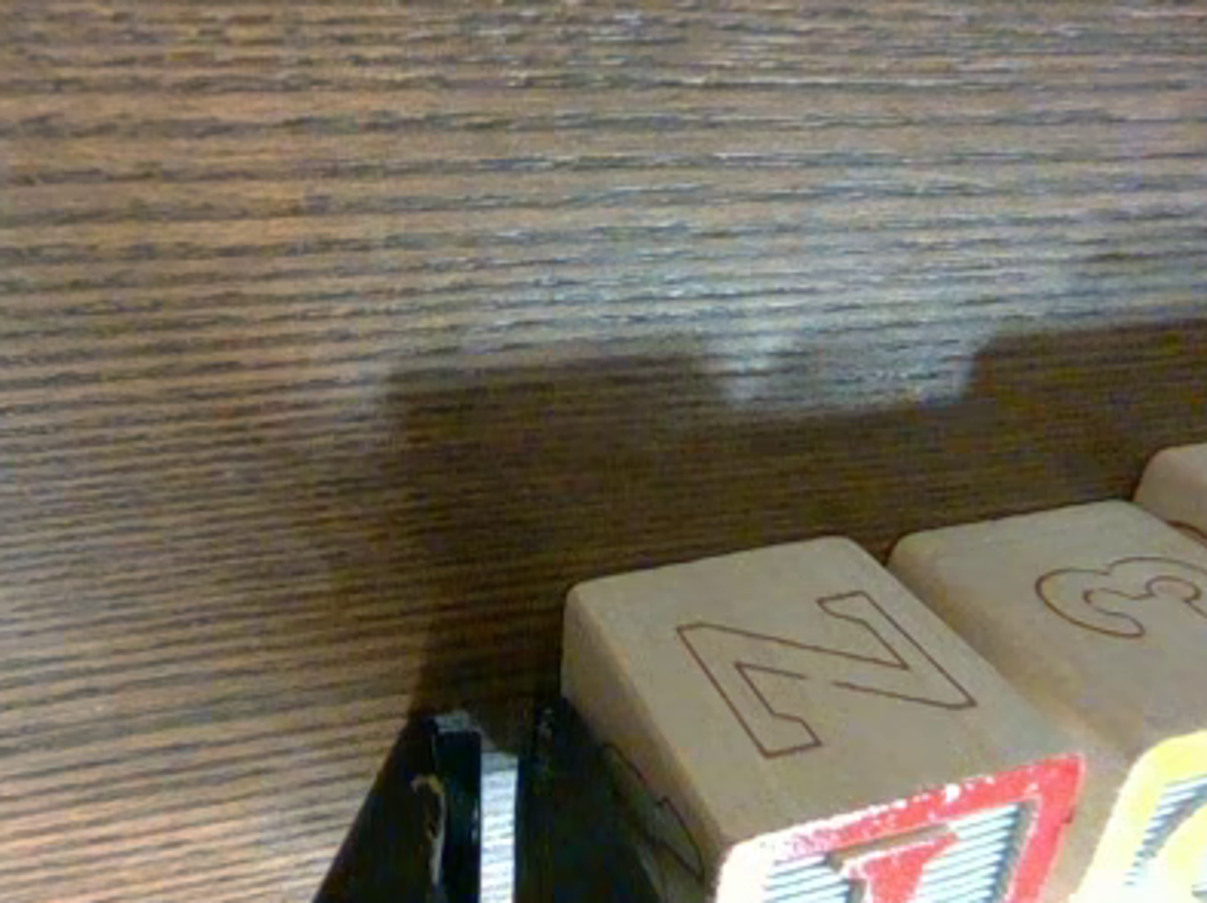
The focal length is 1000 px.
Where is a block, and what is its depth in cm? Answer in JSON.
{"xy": [847, 779], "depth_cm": 7.2}
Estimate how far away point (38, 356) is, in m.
0.072
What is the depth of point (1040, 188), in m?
0.086
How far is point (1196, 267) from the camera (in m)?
0.095
